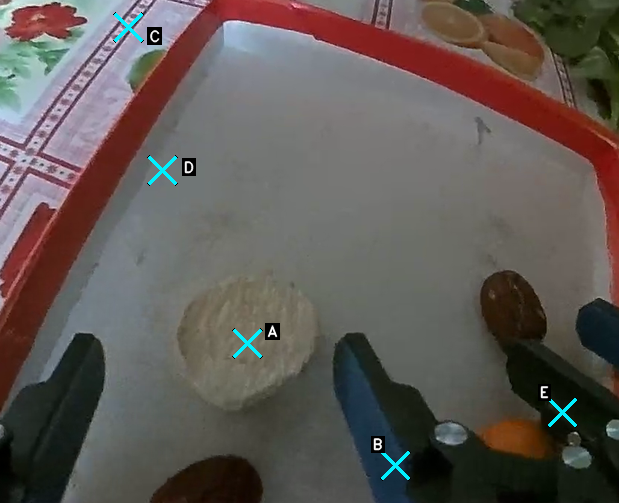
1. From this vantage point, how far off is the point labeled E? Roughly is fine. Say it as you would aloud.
eleven centimetres
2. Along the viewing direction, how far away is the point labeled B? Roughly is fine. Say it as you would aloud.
eight centimetres
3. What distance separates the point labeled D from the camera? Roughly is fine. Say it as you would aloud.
sixteen centimetres
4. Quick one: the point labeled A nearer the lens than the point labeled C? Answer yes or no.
yes
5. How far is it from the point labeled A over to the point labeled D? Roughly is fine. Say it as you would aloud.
eight centimetres
